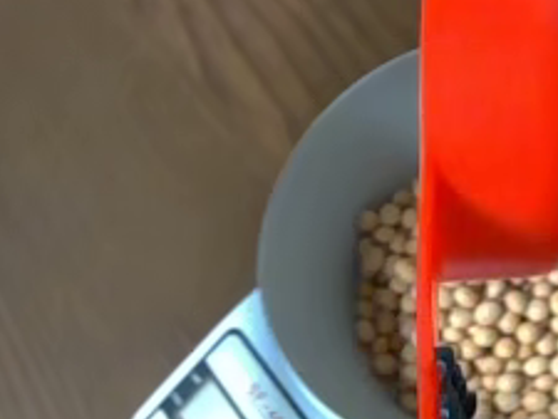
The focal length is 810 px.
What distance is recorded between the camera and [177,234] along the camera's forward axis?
35.3cm

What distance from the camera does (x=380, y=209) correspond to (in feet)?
0.84

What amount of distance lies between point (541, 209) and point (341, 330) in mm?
145

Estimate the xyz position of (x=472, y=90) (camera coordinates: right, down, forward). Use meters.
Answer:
(0.024, -0.015, 0.098)

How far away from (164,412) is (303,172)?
0.11 metres

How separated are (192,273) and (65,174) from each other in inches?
3.71

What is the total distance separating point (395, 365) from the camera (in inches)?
9.20

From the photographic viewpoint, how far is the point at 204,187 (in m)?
0.36

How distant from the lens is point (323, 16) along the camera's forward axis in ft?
1.21

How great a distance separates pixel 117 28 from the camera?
1.397 feet

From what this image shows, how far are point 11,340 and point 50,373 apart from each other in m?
0.03

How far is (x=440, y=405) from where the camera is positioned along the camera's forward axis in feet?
0.30

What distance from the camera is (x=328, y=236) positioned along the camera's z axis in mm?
247

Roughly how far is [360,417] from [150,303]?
161 mm

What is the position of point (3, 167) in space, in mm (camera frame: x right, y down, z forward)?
(-129, -20, 418)

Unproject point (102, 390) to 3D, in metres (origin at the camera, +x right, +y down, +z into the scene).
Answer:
(-0.068, 0.073, 0.337)

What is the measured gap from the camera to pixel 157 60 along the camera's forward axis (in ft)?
1.32
